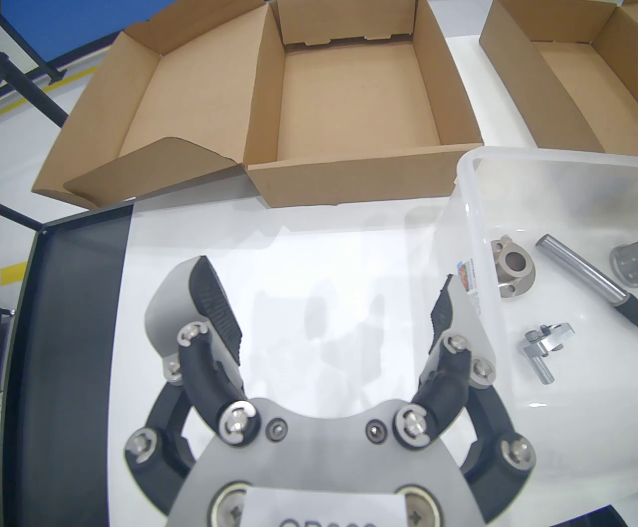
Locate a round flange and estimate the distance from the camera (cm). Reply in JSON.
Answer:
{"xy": [512, 270], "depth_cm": 20.4}

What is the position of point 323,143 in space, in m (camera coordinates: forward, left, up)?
(0.288, -0.013, 0.147)

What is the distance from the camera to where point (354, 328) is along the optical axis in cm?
21.9

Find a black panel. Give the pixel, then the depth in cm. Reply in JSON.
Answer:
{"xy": [64, 349], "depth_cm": 27.1}

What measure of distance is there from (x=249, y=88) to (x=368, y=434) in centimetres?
30.6

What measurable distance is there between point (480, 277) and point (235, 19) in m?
0.443

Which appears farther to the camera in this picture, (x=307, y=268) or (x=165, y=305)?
(x=307, y=268)

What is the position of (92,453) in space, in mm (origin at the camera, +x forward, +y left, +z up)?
(223, 230, -196)

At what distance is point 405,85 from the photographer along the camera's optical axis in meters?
0.307

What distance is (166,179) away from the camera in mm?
226

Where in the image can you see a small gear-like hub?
(626, 264)

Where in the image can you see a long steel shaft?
(581, 275)

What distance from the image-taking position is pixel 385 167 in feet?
0.699

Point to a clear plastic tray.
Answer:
[467,198]

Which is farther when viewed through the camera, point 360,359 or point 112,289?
point 112,289

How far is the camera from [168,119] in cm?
28.4

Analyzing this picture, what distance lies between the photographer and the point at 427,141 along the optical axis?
0.274 m

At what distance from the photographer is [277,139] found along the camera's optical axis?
0.295m

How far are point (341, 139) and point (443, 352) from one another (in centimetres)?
27.5

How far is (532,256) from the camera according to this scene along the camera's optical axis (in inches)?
8.79

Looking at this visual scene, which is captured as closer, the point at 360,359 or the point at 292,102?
the point at 360,359

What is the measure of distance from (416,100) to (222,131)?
0.797 feet
